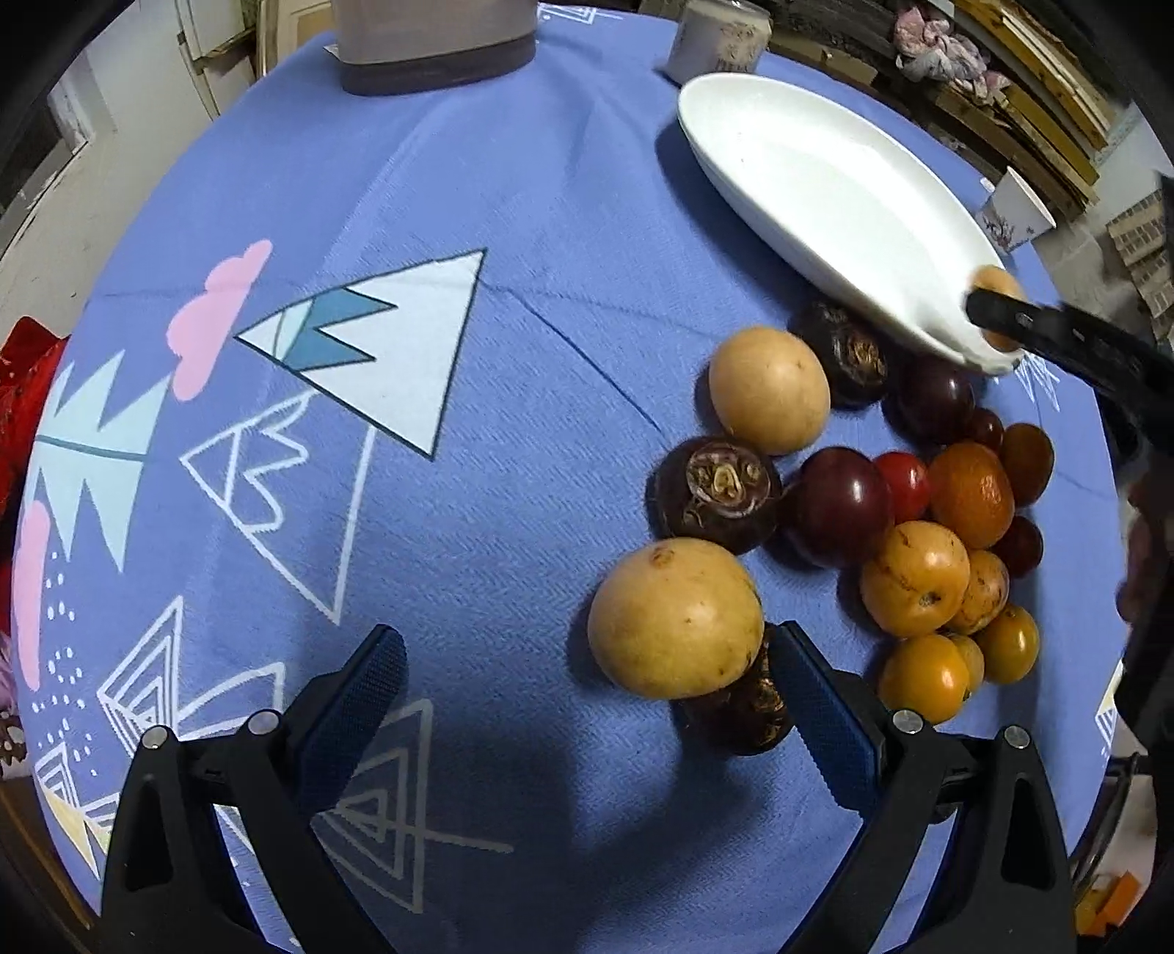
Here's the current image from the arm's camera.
> Give me the depth of the big yellow fruit seen at column 674, row 621.
0.098 meters
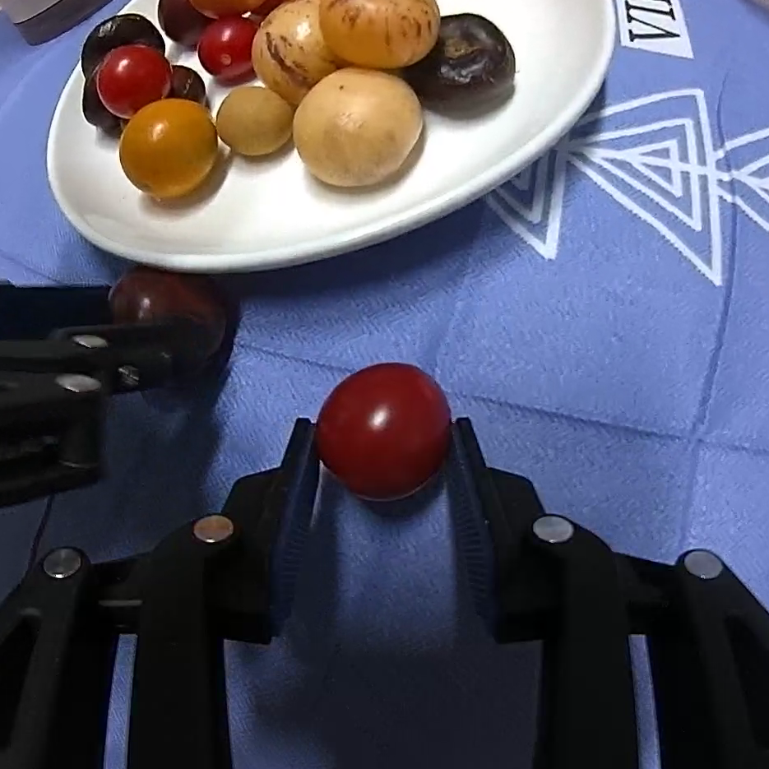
> Give me the depth of the red tomato seen at column 386, row 423.
0.108 meters
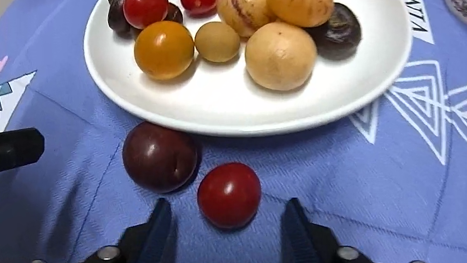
> Give me the depth of the dark fruit seen at column 160, row 158.
0.122 meters
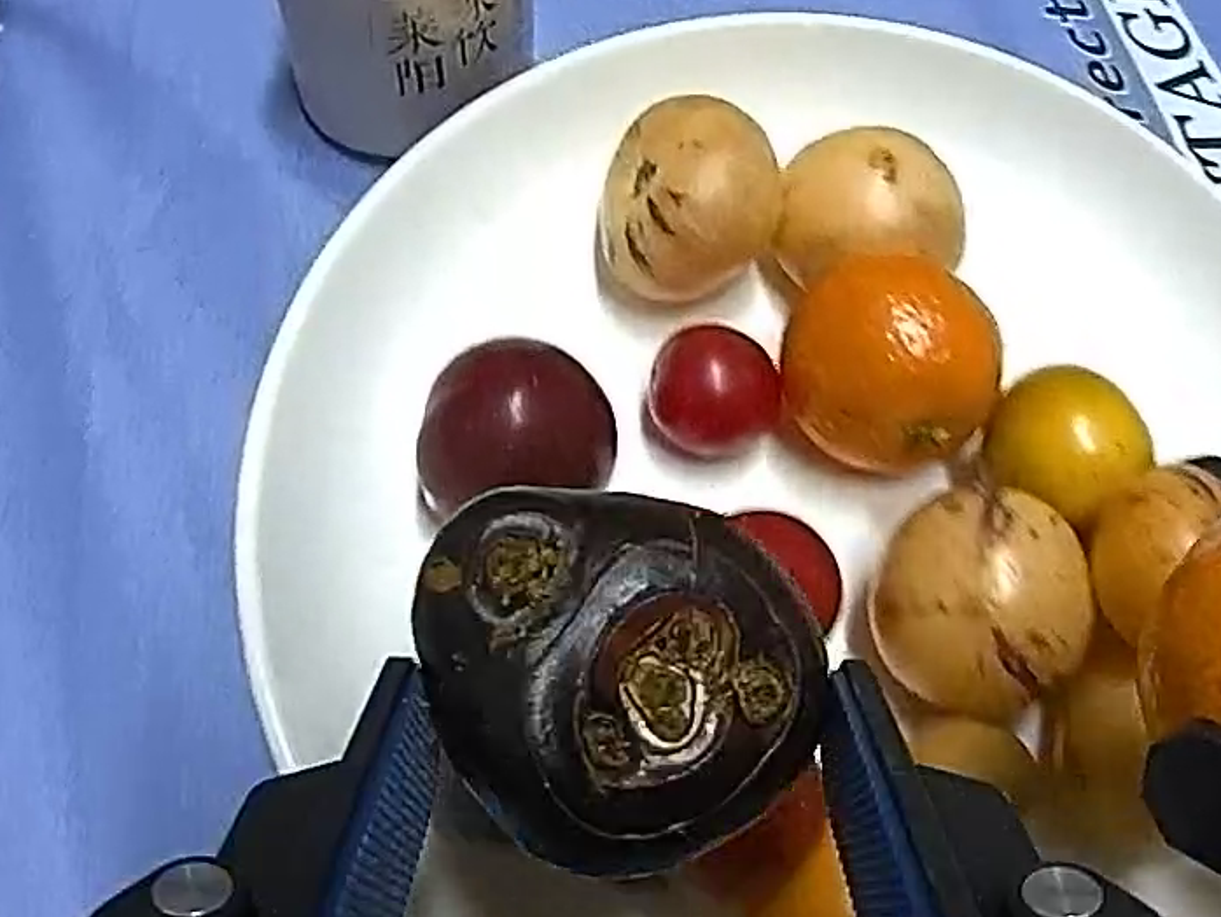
> Give me the depth of the red tomato seen at column 718, row 387.
0.220 meters
